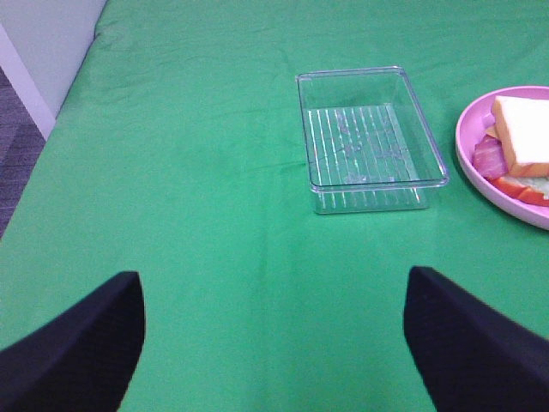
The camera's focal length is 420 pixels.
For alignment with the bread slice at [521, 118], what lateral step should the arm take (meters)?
That's 0.261 meters to the right.
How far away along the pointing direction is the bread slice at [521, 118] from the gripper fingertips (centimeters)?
The bread slice at [521, 118]: 33.3 centimeters.
